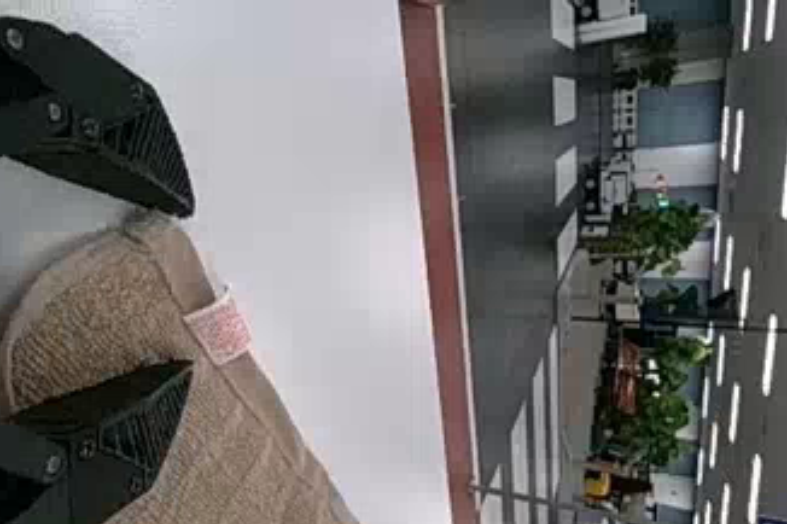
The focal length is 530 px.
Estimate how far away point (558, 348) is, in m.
6.225
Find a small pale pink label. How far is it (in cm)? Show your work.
Position in the image: (218, 324)
Endpoints: (202, 343), (243, 317)
Span in pixels = √((243 − 202)² + (343 − 317)²) = 49 px
True span ≈ 1.9 cm
Distance from the camera = focal length × true span ÷ span in pixels = 530 × 1.9 ÷ 49 = 20.6 cm
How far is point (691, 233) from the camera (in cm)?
815.8
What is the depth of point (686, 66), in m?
11.673
